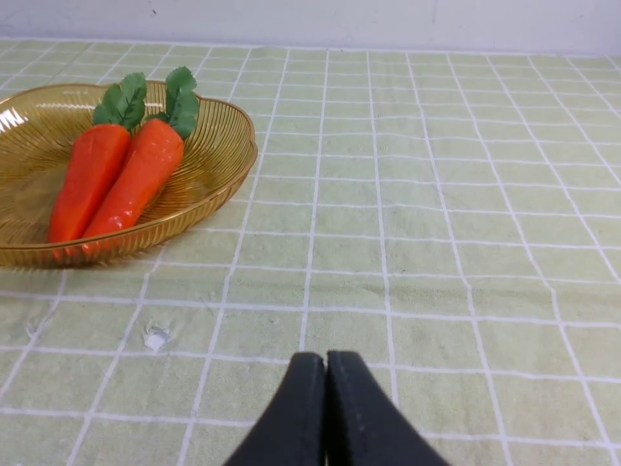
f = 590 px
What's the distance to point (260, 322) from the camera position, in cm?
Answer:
about 32.6 centimetres
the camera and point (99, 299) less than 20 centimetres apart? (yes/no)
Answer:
no
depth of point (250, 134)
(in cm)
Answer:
about 44.3 centimetres
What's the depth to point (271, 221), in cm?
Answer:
about 41.1 centimetres
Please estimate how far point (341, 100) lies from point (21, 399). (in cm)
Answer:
about 41.7 centimetres
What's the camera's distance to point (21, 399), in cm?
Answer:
about 28.1 centimetres
